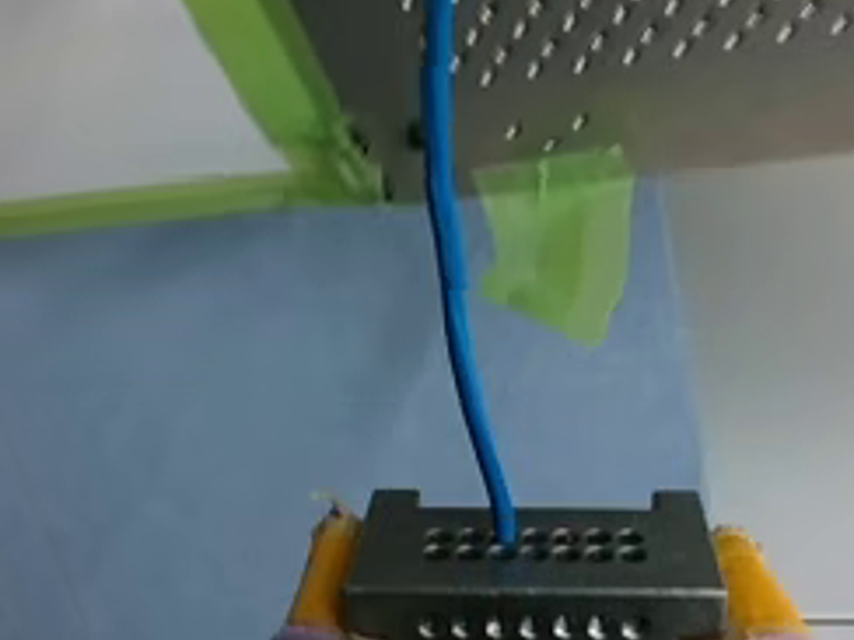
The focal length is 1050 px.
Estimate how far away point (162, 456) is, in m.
0.712
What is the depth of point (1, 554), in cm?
74.7
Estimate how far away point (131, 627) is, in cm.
77.2
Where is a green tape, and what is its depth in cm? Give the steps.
Pixel: (558, 201)
Edge pixels: (553, 159), (564, 330)
Span in the image = √((564 - 553)² + (330 - 159)²) = 171 px
True span ≈ 7.8 cm
Depth = focal length × true span / span in the image = 1050 × 7.8 / 171 = 47.9 cm
